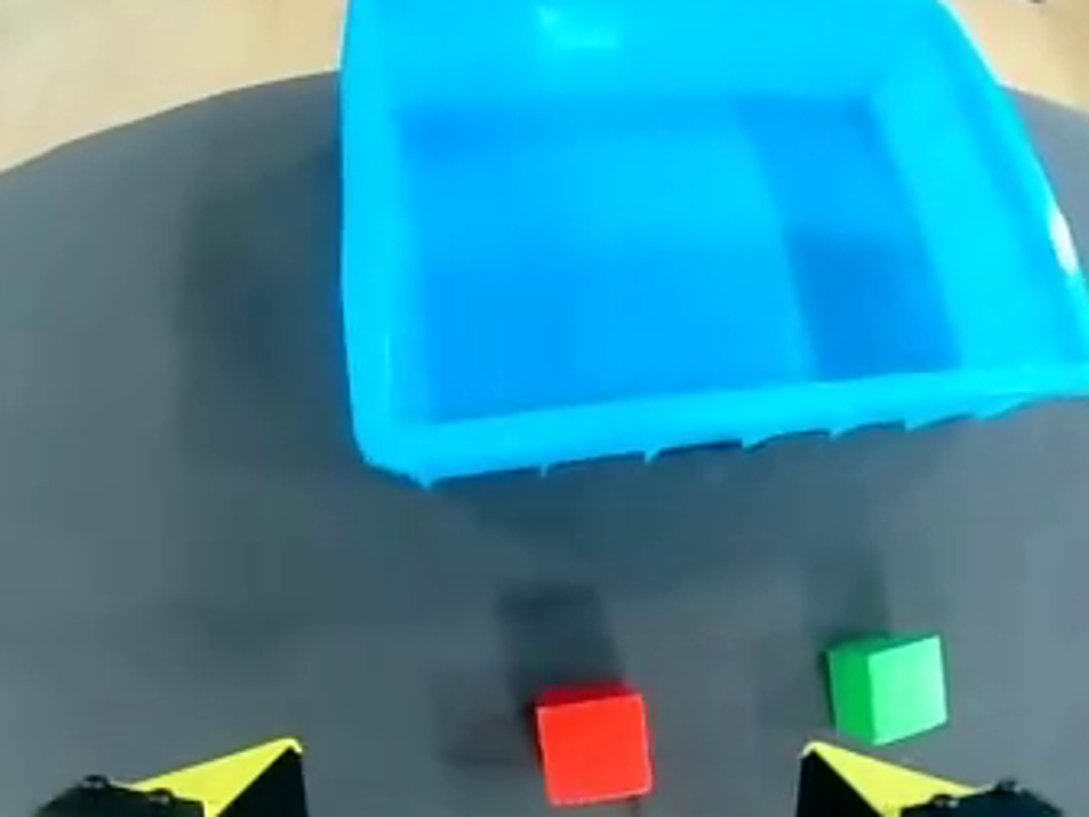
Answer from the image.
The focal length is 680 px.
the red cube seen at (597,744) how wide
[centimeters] Roughly 3.1 centimeters.
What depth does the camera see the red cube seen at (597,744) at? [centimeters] Approximately 18.1 centimeters.
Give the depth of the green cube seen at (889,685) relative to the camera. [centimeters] It's 18.7 centimeters away.
